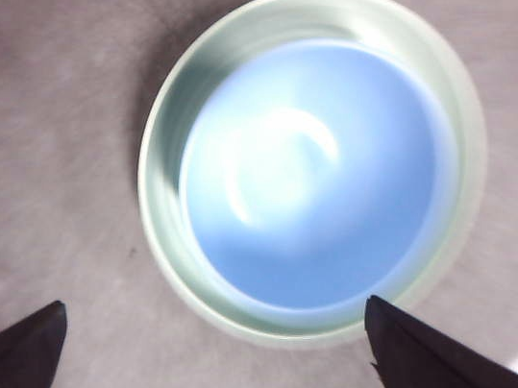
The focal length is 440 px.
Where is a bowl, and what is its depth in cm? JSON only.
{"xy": [333, 215], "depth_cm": 26.3}
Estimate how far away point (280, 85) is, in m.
0.237
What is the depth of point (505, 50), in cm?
28.2
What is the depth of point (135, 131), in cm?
24.9
